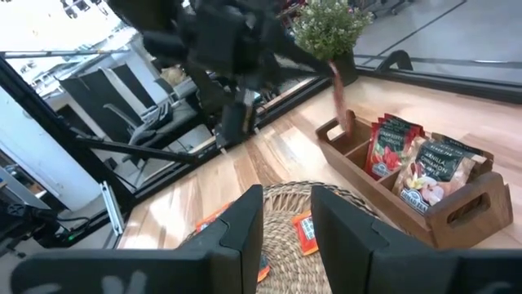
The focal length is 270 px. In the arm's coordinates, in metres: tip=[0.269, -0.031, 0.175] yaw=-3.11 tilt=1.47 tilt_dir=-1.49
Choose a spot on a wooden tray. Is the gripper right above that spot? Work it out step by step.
Wooden tray: at (471, 215)
Spot straight below the gripper: below the image
Offset right in the image ≈ 0.110 m
Offset up in the image ≈ 0.082 m
Image right, in the arm's axes = (cos(yaw), sin(yaw)) = (cos(-3.11), sin(-3.11)) = (-1.000, -0.032)
Image up, in the arm's axes = (-sin(yaw), cos(yaw)) = (0.032, -1.000)
Move = offset right · image right + offset up · image up = 0.110 · (-1.000, -0.032) + 0.082 · (0.032, -1.000) = (-0.107, -0.086) m
New position = tip + move = (0.269, -0.031) + (-0.107, -0.086) = (0.162, -0.117) m
Distance to move = √((-0.107)² + (-0.086)²) = 0.137 m
Lined up (within 0.02 m)? 0.137 ≥ 0.02, so no
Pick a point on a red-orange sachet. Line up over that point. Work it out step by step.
Red-orange sachet: at (302, 220)
Spot straight below the gripper: below the image
Offset right in the image ≈ -0.043 m
Offset up in the image ≈ 0.186 m
Image right, in the arm's axes = (cos(yaw), sin(yaw)) = (cos(-3.11), sin(-3.11)) = (-1.000, -0.032)
Image up, in the arm's axes = (-sin(yaw), cos(yaw)) = (0.032, -1.000)
Move = offset right · image right + offset up · image up = -0.043 · (-1.000, -0.032) + 0.186 · (0.032, -1.000) = (0.049, -0.185) m
New position = tip + move = (0.269, -0.031) + (0.049, -0.185) = (0.318, -0.216) m
Distance to move = √(0.049² + (-0.185)²) = 0.191 m
Lined up before moving (within 0.02 m)? 0.191 ≥ 0.02, so no
